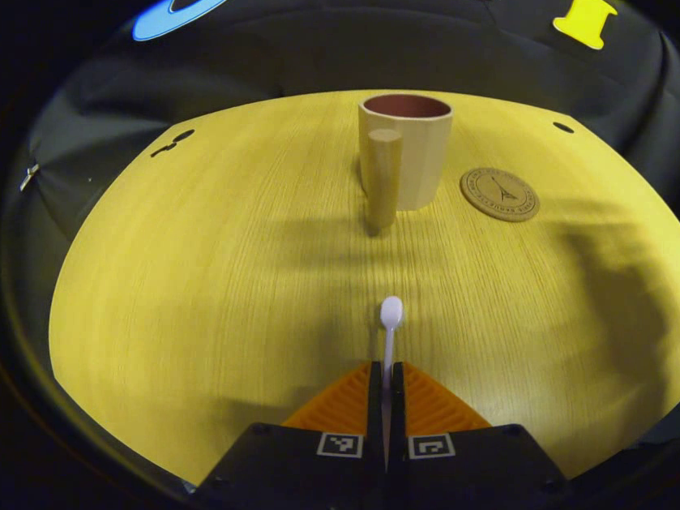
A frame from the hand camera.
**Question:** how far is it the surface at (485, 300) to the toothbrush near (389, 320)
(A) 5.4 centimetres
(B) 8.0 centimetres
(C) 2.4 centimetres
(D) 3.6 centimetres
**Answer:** B

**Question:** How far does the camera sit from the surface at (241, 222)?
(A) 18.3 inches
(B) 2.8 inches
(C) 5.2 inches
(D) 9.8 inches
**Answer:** D

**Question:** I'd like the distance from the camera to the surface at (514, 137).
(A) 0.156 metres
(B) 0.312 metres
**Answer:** B

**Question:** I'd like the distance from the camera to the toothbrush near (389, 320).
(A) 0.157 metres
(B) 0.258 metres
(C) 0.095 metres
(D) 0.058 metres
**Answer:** A

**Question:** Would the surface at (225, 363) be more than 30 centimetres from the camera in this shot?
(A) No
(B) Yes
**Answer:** A

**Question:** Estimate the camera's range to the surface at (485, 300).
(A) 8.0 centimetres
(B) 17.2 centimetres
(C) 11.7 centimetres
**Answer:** B

